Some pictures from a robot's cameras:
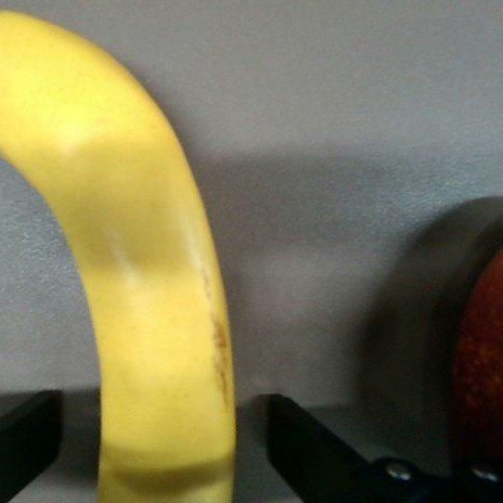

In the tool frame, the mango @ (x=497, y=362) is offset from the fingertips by 81 mm to the right, 41 mm up and 64 mm back.
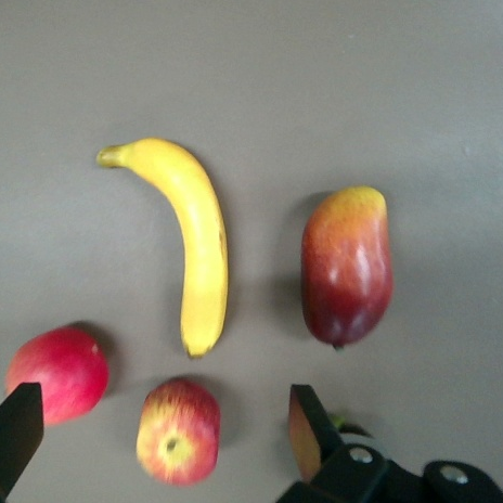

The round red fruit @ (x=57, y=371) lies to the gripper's left.
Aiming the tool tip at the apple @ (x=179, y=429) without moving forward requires 1 mm to the right and 87 mm down.
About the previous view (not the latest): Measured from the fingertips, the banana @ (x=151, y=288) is 88 mm away.
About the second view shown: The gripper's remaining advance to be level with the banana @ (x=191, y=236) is 165 mm.
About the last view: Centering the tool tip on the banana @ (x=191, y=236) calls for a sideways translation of 9 mm to the right.
